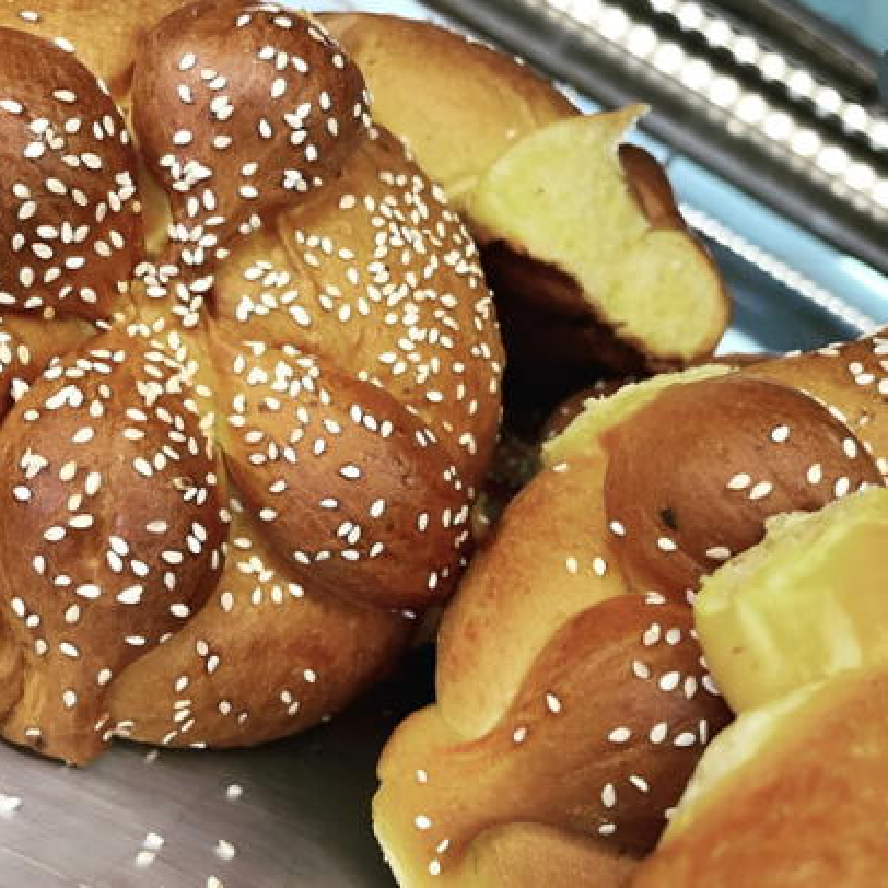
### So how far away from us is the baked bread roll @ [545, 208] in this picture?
roughly 36.3 centimeters

